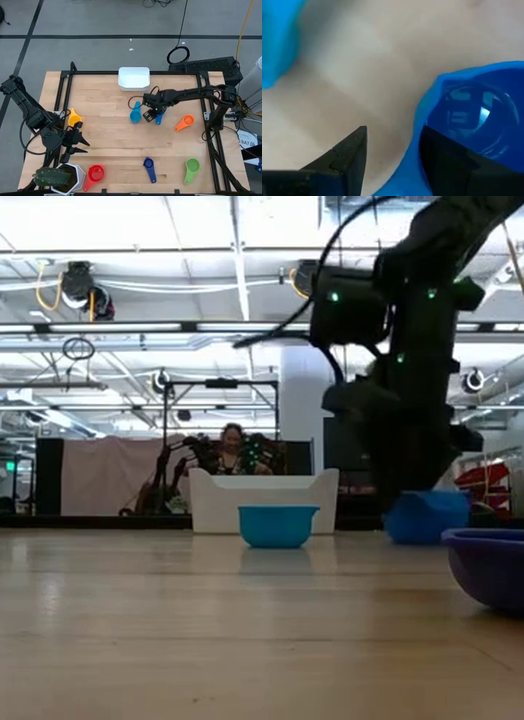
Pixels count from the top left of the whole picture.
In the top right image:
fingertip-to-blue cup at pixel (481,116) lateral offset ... Right by 57 millimetres
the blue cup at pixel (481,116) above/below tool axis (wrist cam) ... Up by 6 millimetres
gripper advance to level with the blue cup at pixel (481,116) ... 10 millimetres
